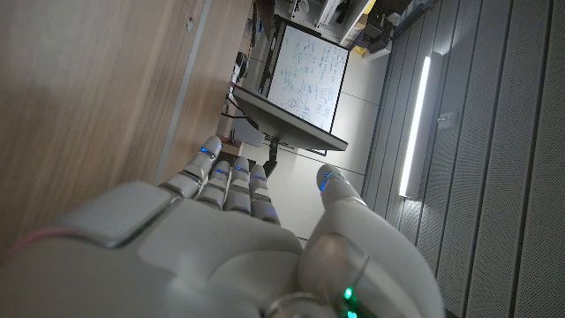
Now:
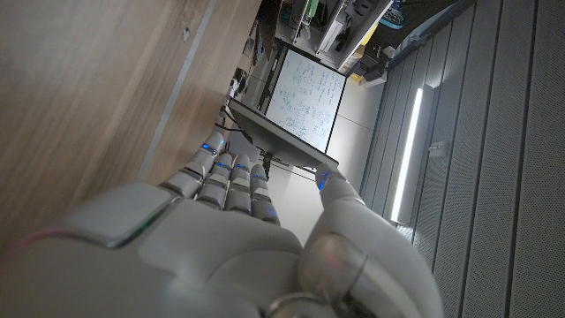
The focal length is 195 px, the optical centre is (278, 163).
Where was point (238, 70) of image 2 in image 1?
[239, 54]
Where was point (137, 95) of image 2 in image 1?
[149, 95]
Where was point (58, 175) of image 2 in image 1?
[88, 184]
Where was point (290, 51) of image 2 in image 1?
[288, 27]
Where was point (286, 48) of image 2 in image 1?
[284, 24]
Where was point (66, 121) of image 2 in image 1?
[90, 131]
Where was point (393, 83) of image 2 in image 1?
[398, 53]
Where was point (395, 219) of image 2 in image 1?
[403, 193]
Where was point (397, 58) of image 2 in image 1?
[403, 25]
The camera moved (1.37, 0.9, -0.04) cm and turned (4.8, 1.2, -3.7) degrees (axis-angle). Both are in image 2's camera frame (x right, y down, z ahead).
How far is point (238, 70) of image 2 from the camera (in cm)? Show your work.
Same point in image 1: (239, 54)
Lens distortion: small, but non-square pixels can throw off triangulation
Estimated depth: about 87.8 cm
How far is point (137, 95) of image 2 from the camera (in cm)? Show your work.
Same point in image 1: (149, 95)
Lens distortion: small
Without the rotation = (149, 95) rotated by (-4.8, -1.2, 3.7) degrees = (151, 104)
Shift in x = 151 - 137 = 14 px
Pixels from centre = 151 - 278 = -127 px
Depth = (focal length * move right - pixels from centre * move ahead) / shift = (195 * 1.37 - (-127) * (-0.04)) / 14 = (267.15 - 5.08) / 14 = 262.07 / 14 = 18.7 cm
